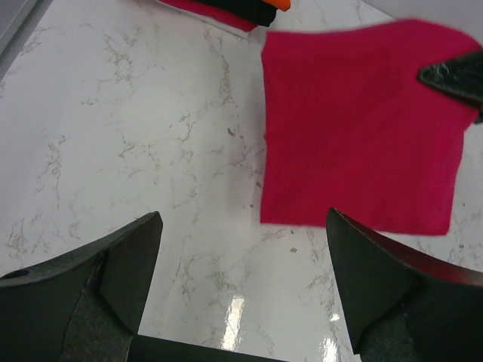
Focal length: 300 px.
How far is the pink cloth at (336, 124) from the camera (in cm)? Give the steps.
Actual size ≈ 19.3 cm
Edge pixels: (266, 122), (465, 128)
Apparent size = √((465 - 266)² + (128 - 122)²) = 199 px
Depth = focal length · actual size / apparent size = 300 · 19.3 / 199 = 29.1 cm
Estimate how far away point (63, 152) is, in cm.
35.4
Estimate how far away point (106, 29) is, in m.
0.417
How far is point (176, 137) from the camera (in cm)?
40.7
